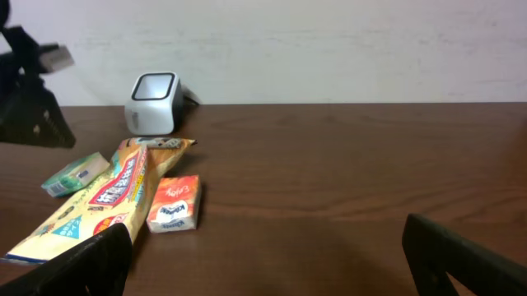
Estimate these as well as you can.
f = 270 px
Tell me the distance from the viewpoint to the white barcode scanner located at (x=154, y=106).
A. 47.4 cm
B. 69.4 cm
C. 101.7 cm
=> A
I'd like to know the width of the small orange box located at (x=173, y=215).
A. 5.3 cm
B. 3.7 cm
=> A
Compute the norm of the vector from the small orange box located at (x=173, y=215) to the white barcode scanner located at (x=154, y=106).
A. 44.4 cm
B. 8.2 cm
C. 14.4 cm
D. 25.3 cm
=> D
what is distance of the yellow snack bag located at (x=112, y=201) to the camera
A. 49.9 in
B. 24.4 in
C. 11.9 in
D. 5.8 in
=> C
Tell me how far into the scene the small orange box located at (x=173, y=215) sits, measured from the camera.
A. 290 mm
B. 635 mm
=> A
